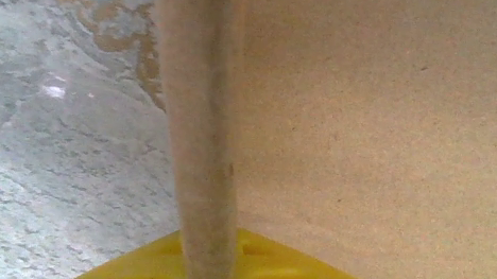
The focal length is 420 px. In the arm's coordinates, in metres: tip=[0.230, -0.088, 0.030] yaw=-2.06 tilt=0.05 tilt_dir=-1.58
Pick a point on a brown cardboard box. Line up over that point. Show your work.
Brown cardboard box: pixel (389, 162)
Going straight down, the gripper lands at: (207, 197)
Gap right in the image ≈ 0.047 m
Gap up in the image ≈ 0.009 m
Image right, in the arm's axes = (cos(yaw), sin(yaw)) = (cos(-2.06), sin(-2.06)) = (-0.470, -0.883)
Image up, in the arm's axes = (-sin(yaw), cos(yaw)) = (0.883, -0.470)
Move = gap right × image right + gap up × image up = 0.047 × (-0.470, -0.883) + 0.009 × (0.883, -0.470) = (-0.014, -0.046) m
New position = tip + move = (0.230, -0.088) + (-0.014, -0.046) = (0.216, -0.134) m
Distance to move = √((-0.014)² + (-0.046)²) = 0.048 m
Lined up to begin with (within 0.02 m)? 0.048 ≥ 0.02, so no
